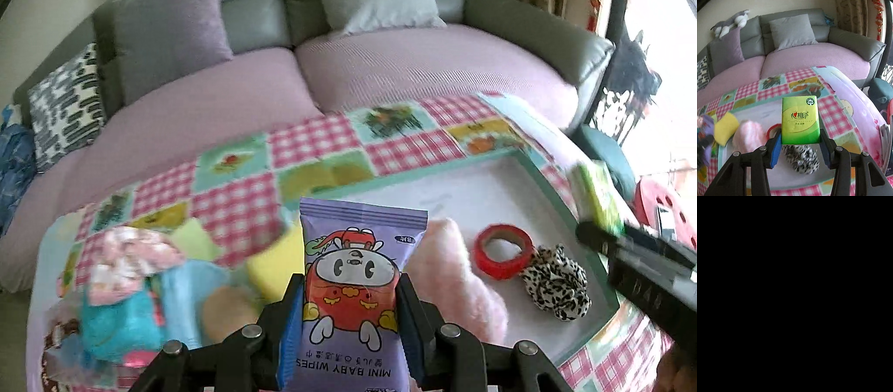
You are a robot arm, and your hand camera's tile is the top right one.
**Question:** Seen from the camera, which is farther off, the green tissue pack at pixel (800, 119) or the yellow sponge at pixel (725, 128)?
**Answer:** The yellow sponge, by depth.

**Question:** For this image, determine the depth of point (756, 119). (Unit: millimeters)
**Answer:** Close to 259 mm.

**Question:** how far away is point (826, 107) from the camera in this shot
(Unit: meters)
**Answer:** Point (826, 107) sits about 0.250 m away.

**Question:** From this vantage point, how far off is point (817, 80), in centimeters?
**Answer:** Roughly 34.6 cm.

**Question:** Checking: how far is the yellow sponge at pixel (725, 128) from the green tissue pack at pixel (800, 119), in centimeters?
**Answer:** I'd say 23.4 cm.

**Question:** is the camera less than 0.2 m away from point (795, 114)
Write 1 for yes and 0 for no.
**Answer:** 1

